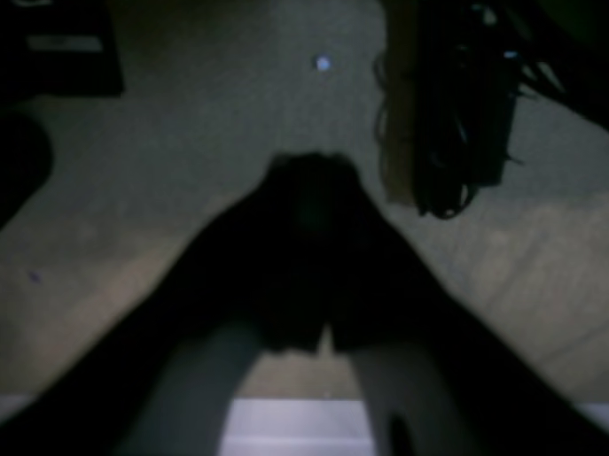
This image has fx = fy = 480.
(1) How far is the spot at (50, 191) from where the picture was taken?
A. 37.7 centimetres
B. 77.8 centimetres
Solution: B.
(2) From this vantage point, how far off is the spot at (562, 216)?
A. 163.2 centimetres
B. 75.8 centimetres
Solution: B.
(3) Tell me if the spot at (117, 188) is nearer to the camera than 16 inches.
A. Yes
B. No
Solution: B.
